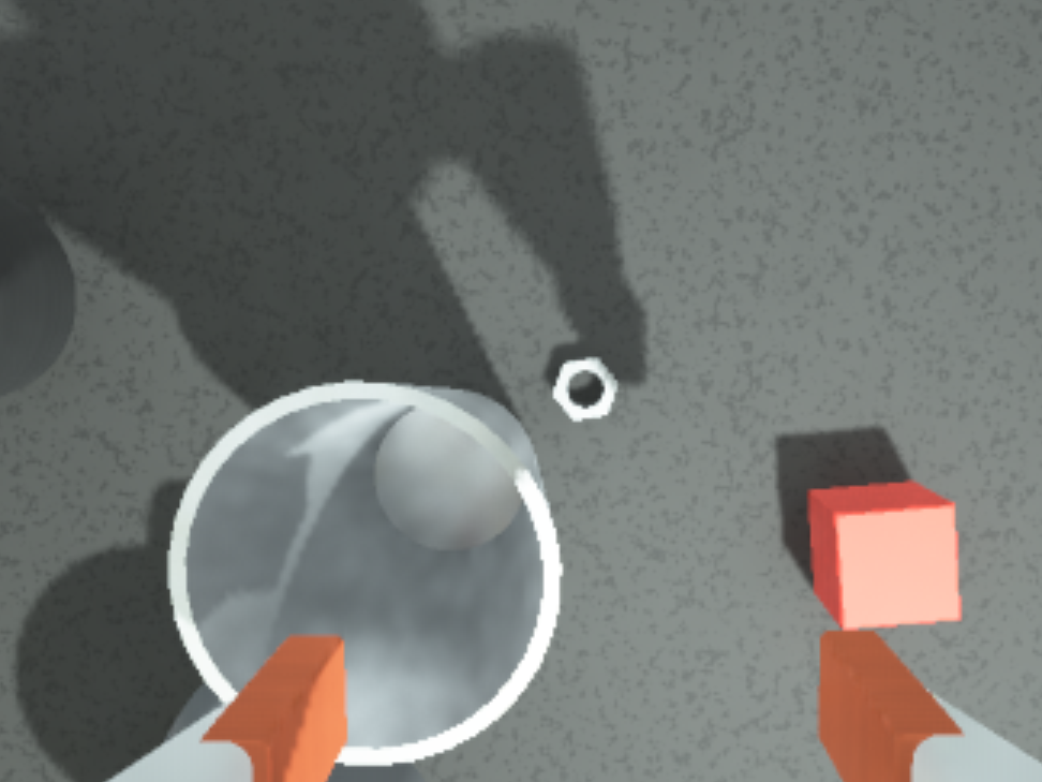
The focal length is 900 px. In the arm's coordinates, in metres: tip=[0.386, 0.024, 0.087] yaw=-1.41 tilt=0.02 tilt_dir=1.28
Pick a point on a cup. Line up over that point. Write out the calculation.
Cup: pixel (374, 558)
Where the gripper would land: (587, 538)
Gap right in the picture: about -0.055 m
Gap up in the picture: about 0.002 m
Picture right, in the arm's axes = (cos(yaw), sin(yaw)) = (cos(-1.41), sin(-1.41)) = (0.160, -0.987)
Picture up, in the arm's axes = (-sin(yaw), cos(yaw)) = (0.987, 0.160)
Move = gap right * picture right + gap up * picture up = -0.055 * (0.160, -0.987) + 0.002 * (0.987, 0.160) = (-0.007, 0.055) m
Target = tip + move = (0.386, 0.024) + (-0.007, 0.055) = (0.379, 0.079) m
Distance to move = sqrt((-0.007)^2 + 0.055^2) = 0.055 m
Lined up to begin with (within 0.02 m)? 0.055 >= 0.02, so no
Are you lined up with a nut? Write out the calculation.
Nut: pixel (570, 403)
Where the gripper would land: (587, 538)
Gap right in the picture: about -0.005 m
Gap up in the picture: about 0.040 m
Picture right, in the arm's axes = (cos(yaw), sin(yaw)) = (cos(-1.41), sin(-1.41)) = (0.160, -0.987)
Picture up, in the arm's axes = (-sin(yaw), cos(yaw)) = (0.987, 0.160)
Move = gap right * picture right + gap up * picture up = -0.005 * (0.160, -0.987) + 0.040 * (0.987, 0.160) = (0.039, 0.011) m
Target = tip + move = (0.386, 0.024) + (0.039, 0.011) = (0.425, 0.035) m
Distance to move = sqrt(0.039^2 + 0.011^2) = 0.041 m
Lined up (within 0.02 m)? 0.041 >= 0.02, so no
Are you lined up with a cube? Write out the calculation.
Cube: pixel (886, 555)
Where the gripper would land: (587, 538)
Gap right in the picture: about 0.077 m
Gap up in the picture: about 0.004 m
Picture right, in the arm's axes = (cos(yaw), sin(yaw)) = (cos(-1.41), sin(-1.41)) = (0.160, -0.987)
Picture up, in the arm's axes = (-sin(yaw), cos(yaw)) = (0.987, 0.160)
Move = gap right * picture right + gap up * picture up = 0.077 * (0.160, -0.987) + 0.004 * (0.987, 0.160) = (0.016, -0.075) m
Target = tip + move = (0.386, 0.024) + (0.016, -0.075) = (0.402, -0.051) m
Distance to move = sqrt(0.016^2 + (-0.075)^2) = 0.077 m
Lined up (within 0.02 m)? 0.077 >= 0.02, so no
